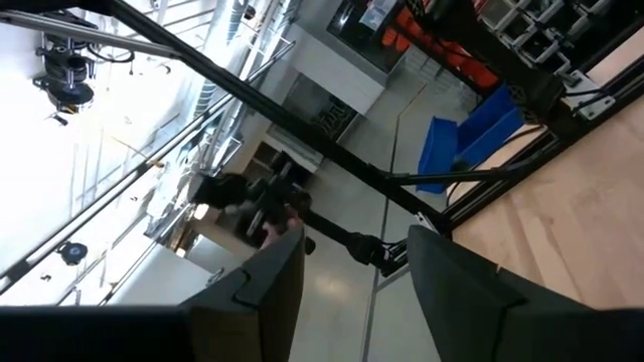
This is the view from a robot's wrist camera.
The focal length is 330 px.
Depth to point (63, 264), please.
Depth: 14.0 feet.
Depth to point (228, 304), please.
Depth: 0.2 feet.
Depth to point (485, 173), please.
Depth: 2.5 feet.
